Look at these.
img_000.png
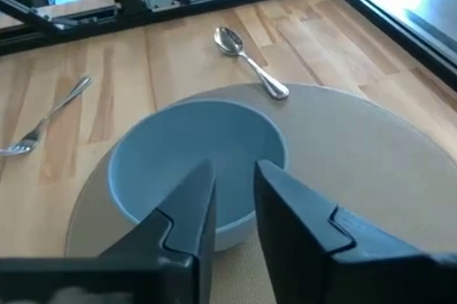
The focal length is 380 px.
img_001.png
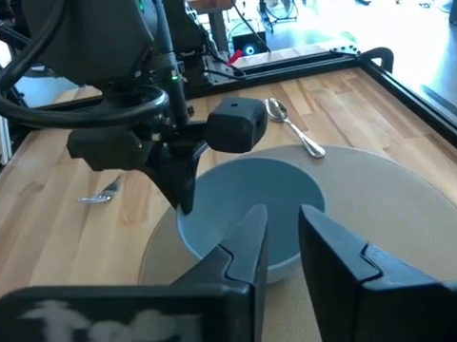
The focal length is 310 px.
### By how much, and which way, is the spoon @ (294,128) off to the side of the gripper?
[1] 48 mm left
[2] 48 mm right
2

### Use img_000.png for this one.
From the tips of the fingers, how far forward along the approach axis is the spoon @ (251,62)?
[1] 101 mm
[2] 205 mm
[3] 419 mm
3

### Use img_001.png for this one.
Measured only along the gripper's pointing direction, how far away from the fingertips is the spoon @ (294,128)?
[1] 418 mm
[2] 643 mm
1

